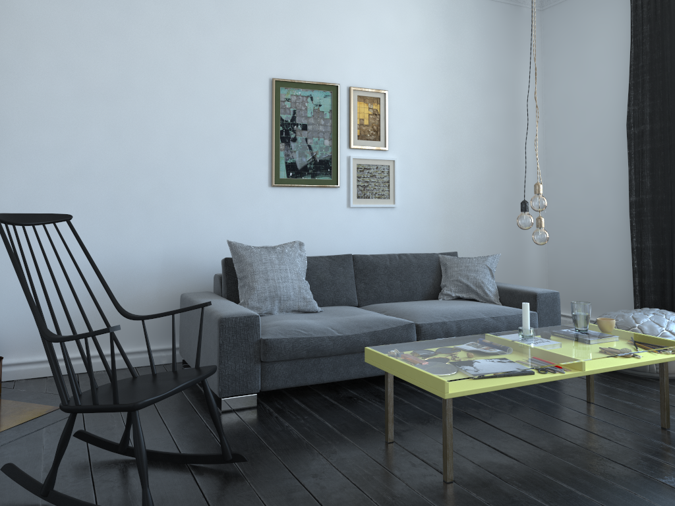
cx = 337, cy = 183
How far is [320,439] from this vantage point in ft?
8.45

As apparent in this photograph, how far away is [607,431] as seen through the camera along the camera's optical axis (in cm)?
267

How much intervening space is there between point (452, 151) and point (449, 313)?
5.99 ft

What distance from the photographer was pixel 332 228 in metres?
4.52

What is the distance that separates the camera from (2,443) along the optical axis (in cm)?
253

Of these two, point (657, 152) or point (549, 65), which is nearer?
point (657, 152)

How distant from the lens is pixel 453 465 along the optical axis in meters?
2.31

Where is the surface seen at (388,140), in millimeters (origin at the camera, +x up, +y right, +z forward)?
(361, 421, 4784)

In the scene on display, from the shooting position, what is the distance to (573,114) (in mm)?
5241

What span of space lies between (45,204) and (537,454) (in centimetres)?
311

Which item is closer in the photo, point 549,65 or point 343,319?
point 343,319

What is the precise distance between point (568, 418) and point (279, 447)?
56.2 inches

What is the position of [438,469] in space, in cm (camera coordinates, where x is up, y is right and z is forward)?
(-112, 39, 227)

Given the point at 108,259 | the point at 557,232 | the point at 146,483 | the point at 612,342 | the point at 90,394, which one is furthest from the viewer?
the point at 612,342

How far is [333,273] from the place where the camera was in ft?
13.3

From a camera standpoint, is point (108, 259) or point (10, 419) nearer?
point (10, 419)

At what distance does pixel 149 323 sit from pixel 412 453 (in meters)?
2.15

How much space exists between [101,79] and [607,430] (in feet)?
11.6

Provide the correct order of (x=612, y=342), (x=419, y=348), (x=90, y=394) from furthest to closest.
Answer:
(x=419, y=348)
(x=612, y=342)
(x=90, y=394)

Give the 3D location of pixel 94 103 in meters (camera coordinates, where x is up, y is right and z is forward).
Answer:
(0.53, -1.59, 3.81)

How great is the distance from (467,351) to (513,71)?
19.3 ft

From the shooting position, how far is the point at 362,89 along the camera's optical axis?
4.67 m

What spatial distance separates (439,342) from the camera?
34.5 feet
